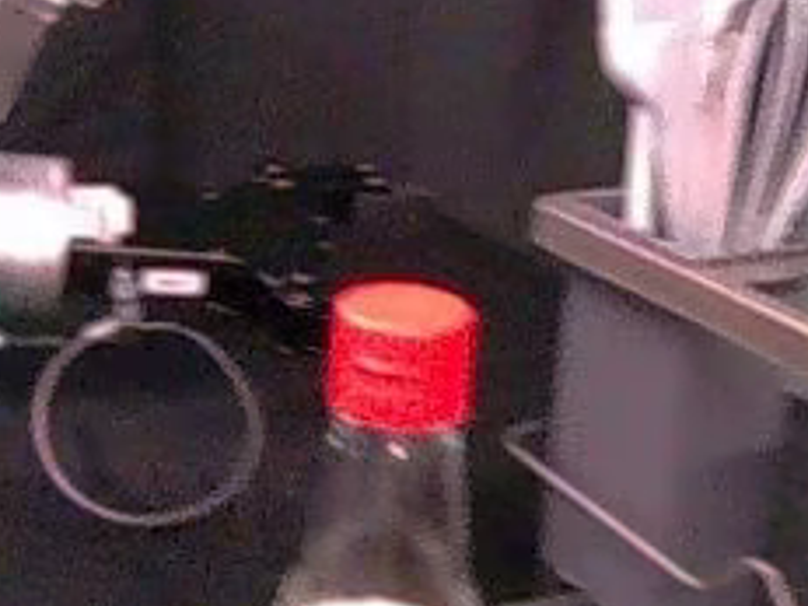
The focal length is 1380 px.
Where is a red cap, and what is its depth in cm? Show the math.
Pixel: (400, 341)
Edges: (332, 351), (475, 364)
Apparent size = √((475 − 332)² + (364 − 351)²) = 144 px
Actual size ≈ 3.0 cm
Distance from the camera = focal length × actual size / apparent size = 1380 × 3.0 / 144 = 28.8 cm
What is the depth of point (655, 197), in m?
0.411
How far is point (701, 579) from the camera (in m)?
0.405
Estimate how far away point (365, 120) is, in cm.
101.0
